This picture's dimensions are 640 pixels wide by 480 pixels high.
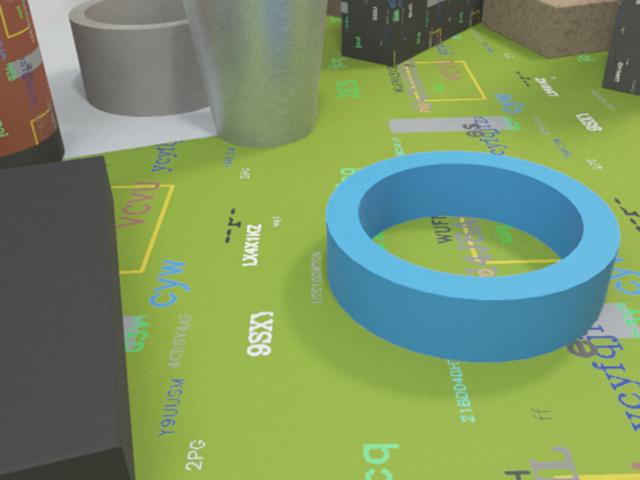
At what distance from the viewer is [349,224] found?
22.9cm

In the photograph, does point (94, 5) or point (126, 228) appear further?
point (94, 5)

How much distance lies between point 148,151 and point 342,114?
0.107m

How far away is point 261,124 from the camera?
330 millimetres

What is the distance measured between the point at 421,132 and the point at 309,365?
18.0 cm

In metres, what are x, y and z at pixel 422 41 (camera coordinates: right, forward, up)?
(0.069, 0.454, 0.133)

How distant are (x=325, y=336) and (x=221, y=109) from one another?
15.7 centimetres

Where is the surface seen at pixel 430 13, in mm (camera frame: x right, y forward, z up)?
(74, 451, 151)

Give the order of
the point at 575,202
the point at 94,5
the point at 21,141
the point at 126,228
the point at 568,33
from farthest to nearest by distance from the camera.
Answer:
the point at 568,33
the point at 94,5
the point at 21,141
the point at 126,228
the point at 575,202

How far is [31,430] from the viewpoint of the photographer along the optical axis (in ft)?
0.517

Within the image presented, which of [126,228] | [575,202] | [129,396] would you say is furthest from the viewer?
[126,228]

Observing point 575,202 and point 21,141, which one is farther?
point 21,141

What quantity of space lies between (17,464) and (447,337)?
11.9 centimetres

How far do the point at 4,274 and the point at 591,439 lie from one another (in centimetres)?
17.9

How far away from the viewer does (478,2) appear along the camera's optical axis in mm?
503

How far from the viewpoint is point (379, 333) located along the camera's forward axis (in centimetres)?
21.6

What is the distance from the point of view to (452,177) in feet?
0.882

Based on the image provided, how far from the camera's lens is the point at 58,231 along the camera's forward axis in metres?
0.232

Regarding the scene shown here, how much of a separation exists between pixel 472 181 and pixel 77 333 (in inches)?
6.27

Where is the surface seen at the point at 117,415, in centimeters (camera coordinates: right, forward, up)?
(-4.8, 16.1, -4.2)

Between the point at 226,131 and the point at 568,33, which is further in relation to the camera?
the point at 568,33

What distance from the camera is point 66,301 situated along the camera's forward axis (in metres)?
0.199

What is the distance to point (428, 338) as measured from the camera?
20.5cm
